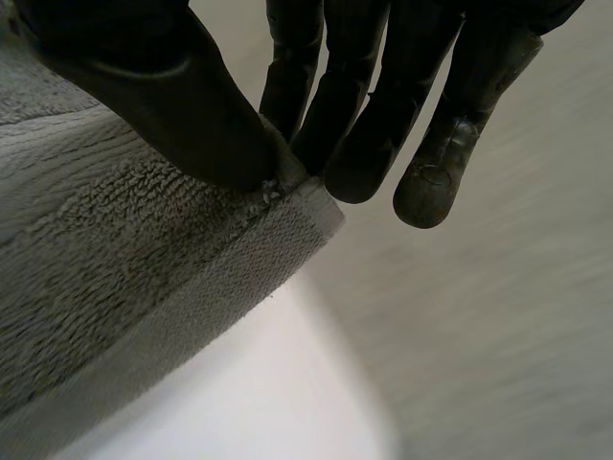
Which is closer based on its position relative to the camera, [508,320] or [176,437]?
[176,437]

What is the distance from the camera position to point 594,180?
446 millimetres

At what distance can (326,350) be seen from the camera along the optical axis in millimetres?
579

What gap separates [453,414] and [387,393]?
0.316 feet

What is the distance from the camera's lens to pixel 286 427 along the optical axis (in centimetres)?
42.7

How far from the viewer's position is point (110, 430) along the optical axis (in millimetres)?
289

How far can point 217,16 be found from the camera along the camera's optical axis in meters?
0.601

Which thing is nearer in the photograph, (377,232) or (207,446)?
(207,446)

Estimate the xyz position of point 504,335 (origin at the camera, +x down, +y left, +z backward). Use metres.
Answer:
(0.147, -0.271, -0.505)

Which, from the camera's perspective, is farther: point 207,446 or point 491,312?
point 491,312

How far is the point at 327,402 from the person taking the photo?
0.509 metres

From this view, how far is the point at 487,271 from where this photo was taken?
19.79 inches

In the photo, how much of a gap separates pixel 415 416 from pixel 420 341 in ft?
0.391

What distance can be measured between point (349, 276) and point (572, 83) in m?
0.373

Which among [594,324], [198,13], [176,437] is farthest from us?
[198,13]

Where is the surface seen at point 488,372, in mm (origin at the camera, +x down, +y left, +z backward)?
(201, -257, -518)

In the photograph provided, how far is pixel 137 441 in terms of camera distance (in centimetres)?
29.9

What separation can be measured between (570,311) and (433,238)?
0.189 m

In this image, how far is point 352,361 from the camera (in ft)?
1.934

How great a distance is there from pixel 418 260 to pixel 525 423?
26.2 cm

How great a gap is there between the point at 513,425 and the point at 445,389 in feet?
0.315

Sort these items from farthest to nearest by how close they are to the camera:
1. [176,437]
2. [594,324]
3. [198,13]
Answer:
[198,13], [594,324], [176,437]

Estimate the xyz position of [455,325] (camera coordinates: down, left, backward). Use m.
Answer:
(0.138, -0.213, -0.527)
